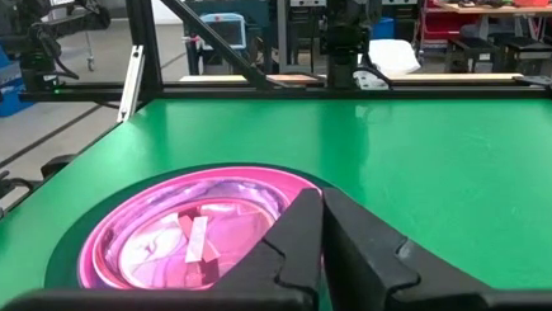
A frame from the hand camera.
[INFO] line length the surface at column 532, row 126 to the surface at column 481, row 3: 3429 millimetres
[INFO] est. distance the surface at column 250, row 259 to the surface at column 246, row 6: 3213 millimetres
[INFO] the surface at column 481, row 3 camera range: 3458 millimetres
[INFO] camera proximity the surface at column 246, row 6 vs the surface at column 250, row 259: The surface at column 250, row 259
